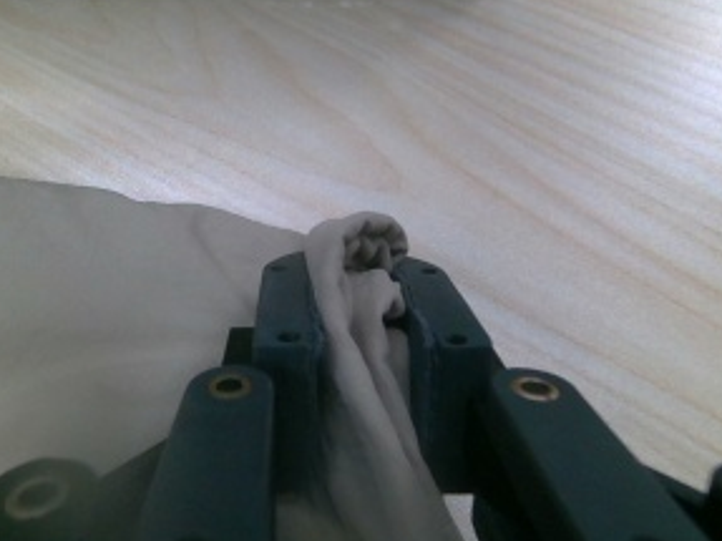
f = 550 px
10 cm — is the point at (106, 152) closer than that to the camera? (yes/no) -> No
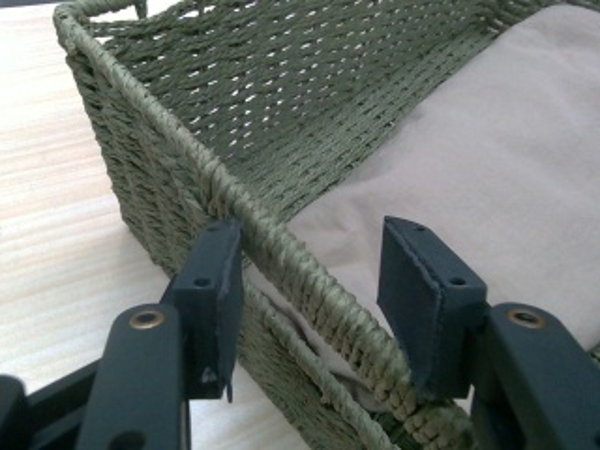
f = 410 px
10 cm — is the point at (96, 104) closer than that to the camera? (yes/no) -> No
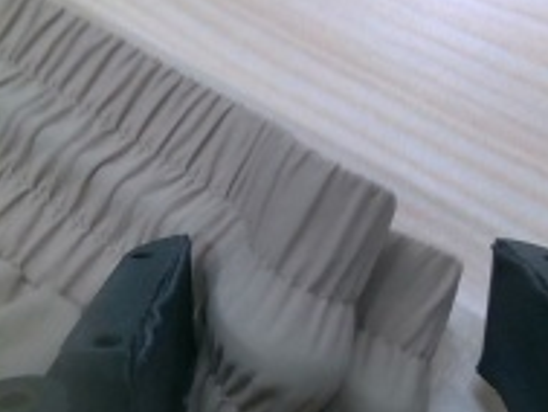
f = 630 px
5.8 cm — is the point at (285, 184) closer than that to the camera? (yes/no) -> No
